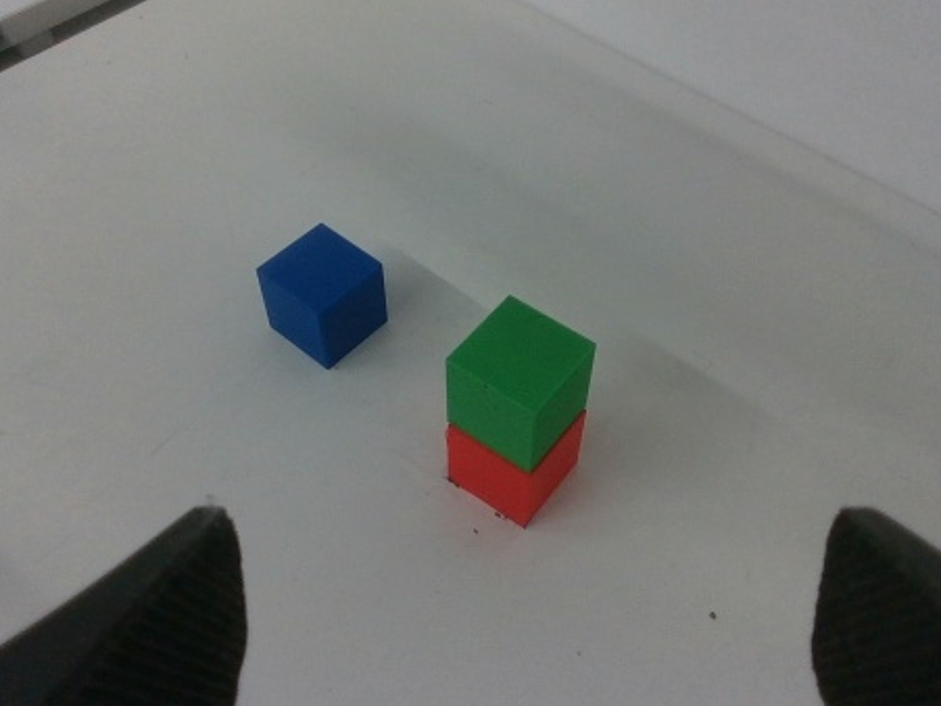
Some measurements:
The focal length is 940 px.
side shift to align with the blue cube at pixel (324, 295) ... Left by 9.0 cm
